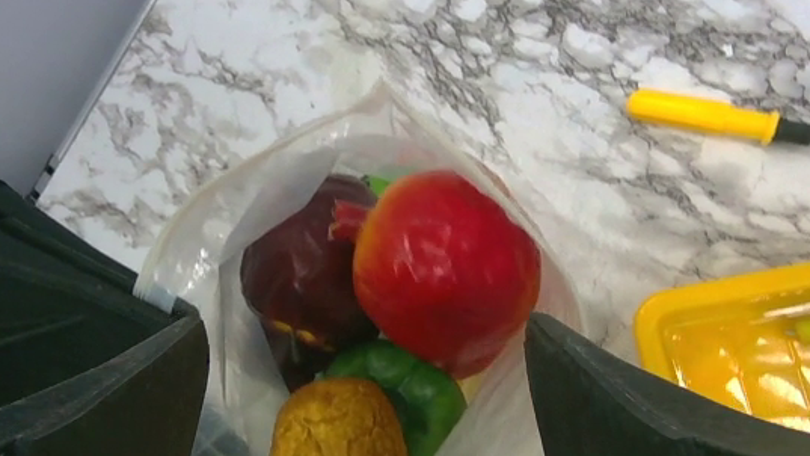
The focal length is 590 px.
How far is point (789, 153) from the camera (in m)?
0.34
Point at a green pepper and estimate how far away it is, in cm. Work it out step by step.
Pixel: (400, 396)
Edges: (357, 346), (442, 442)
Size in pixels = √((442 − 357)² + (442 − 346)²) = 128 px
Physical size ≈ 5.4 cm
Depth = focal length × physical size ÷ size in pixels = 590 × 5.4 ÷ 128 = 24.9 cm
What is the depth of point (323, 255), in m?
0.25
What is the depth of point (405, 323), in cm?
22.4
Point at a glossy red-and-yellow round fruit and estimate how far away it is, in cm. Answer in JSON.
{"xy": [445, 266], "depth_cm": 20.9}
